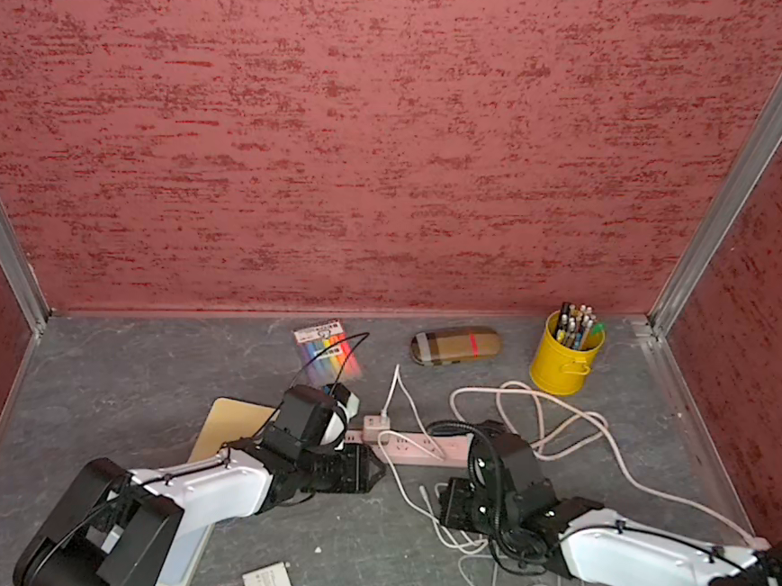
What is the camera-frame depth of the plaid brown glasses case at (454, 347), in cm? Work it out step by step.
Real size ≈ 16.7 cm
Edge pixels: (408, 347), (501, 347)
Apparent size = 501 - 408 = 93 px
Focal length ≈ 650 px
Distance from the camera = focal length × real size / apparent size = 650 × 16.7 / 93 = 116.7 cm
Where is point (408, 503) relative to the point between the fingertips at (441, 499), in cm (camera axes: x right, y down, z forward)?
-4.1, 1.6, 5.0
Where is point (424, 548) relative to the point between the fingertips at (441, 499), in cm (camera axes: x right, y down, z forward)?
-2.3, 7.4, 1.1
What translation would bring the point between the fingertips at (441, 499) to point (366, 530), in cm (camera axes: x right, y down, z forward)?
-10.6, 5.1, 2.6
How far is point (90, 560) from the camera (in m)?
0.515
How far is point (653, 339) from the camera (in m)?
1.251
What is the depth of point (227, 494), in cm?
63.2
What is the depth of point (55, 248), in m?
1.152
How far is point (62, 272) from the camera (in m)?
1.195
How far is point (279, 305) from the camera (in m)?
1.261
